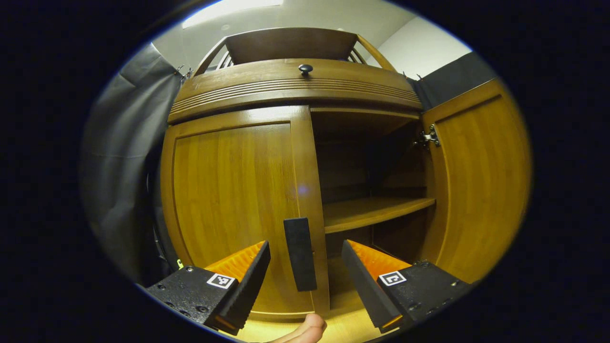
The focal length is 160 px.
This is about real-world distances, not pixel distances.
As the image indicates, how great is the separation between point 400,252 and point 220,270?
0.485 m

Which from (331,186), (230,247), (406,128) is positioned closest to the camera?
(230,247)

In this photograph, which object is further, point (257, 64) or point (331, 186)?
point (331, 186)

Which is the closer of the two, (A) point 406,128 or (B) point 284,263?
(B) point 284,263

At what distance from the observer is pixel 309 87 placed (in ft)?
0.720

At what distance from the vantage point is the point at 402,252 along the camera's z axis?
13.03 inches

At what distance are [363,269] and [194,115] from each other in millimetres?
326

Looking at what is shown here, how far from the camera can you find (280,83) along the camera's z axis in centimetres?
21.5

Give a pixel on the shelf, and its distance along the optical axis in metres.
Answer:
(376, 212), 0.260 metres

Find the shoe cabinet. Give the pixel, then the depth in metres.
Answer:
[295,90], 0.215 metres

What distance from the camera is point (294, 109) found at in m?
0.218

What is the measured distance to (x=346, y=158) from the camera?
56.2 centimetres

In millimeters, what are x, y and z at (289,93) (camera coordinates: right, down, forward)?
(-23, -148, 214)

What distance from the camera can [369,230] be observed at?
0.541m

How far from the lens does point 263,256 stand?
0.122 m

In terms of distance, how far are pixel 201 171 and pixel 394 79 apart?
44.7cm

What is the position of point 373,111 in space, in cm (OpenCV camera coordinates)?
(12.8, -13.0, 23.8)

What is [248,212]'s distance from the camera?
19.6 centimetres

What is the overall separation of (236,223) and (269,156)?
0.388ft
